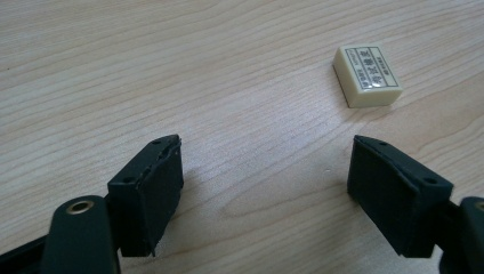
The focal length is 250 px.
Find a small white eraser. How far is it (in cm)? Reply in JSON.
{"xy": [369, 81], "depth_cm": 11.7}
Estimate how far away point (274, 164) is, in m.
0.111
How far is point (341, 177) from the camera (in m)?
0.108
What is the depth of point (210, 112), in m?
0.124
